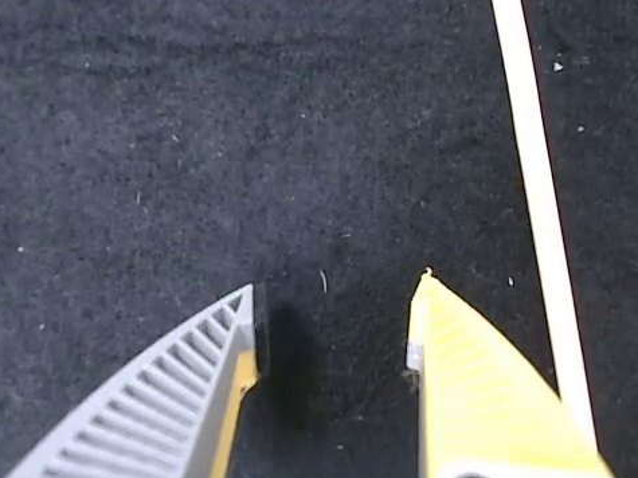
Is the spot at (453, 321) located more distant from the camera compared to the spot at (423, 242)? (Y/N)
N
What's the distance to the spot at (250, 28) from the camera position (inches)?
5.5
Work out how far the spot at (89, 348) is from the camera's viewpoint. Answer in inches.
5.3
